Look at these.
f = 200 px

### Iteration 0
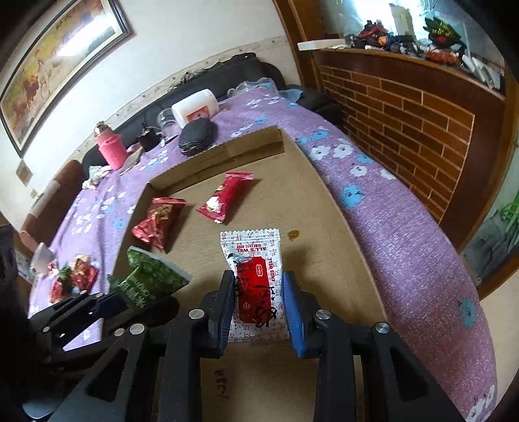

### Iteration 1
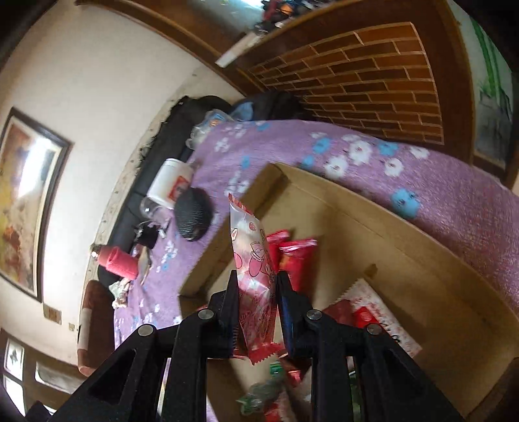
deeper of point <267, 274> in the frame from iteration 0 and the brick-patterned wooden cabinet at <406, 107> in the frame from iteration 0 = The brick-patterned wooden cabinet at <406, 107> in the frame from iteration 0.
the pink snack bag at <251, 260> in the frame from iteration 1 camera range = 10 centimetres.
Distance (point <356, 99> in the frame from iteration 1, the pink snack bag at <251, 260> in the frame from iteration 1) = 88 centimetres.
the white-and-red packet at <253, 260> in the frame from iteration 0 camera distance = 12 centimetres.
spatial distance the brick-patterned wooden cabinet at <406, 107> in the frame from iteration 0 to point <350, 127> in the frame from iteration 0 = 46 centimetres.
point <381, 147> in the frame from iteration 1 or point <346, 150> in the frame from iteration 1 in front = Point <381, 147> in the frame from iteration 1.
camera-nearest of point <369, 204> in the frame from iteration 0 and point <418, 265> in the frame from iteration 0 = Point <418, 265> in the frame from iteration 0.
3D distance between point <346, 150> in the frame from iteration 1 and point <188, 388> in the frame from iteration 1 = 20 centimetres.
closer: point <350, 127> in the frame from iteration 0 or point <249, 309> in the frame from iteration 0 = Point <249, 309> in the frame from iteration 0.
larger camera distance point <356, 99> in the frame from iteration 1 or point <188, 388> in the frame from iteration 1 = Point <356, 99> in the frame from iteration 1.
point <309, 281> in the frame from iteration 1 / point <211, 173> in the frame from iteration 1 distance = 31 centimetres.
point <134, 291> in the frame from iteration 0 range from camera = 11 centimetres.
